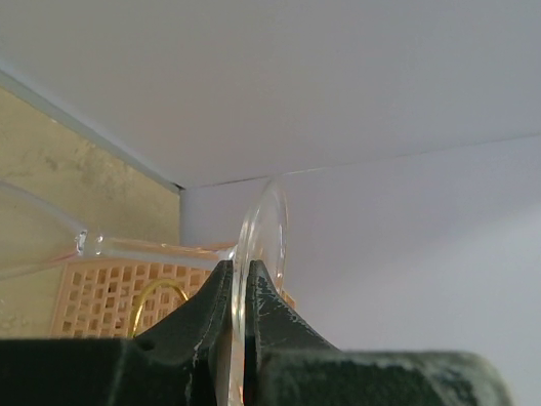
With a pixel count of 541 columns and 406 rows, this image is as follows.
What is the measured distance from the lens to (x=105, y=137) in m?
0.711

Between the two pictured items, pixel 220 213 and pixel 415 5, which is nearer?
pixel 415 5

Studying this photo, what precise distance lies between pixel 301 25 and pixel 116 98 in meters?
0.313

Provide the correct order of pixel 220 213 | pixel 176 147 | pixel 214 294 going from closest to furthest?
pixel 214 294
pixel 176 147
pixel 220 213

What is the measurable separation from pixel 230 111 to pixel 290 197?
12.99 inches

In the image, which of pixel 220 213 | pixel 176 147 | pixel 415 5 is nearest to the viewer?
pixel 415 5

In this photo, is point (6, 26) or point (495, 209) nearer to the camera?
point (6, 26)

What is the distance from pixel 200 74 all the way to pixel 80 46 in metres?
0.160

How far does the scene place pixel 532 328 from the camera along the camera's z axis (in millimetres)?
768

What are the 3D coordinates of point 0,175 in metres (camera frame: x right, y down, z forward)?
(-0.338, -0.034, 0.489)

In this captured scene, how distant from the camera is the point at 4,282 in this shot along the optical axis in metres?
0.477

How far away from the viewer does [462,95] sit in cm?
66.9

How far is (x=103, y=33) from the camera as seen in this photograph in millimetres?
482

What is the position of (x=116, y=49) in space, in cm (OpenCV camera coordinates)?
(-20.0, -19.9, 50.9)

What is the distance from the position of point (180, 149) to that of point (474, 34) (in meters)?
0.543

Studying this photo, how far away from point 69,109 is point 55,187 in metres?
0.134

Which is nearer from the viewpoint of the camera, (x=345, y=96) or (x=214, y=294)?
(x=214, y=294)

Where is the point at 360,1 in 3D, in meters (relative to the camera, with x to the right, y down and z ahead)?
(0.104, -0.233, 0.459)

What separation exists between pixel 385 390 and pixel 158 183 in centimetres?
89.4

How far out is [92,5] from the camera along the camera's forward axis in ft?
1.439

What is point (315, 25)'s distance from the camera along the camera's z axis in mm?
492

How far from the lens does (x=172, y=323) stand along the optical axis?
8.5 centimetres

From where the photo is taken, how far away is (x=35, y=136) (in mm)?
552
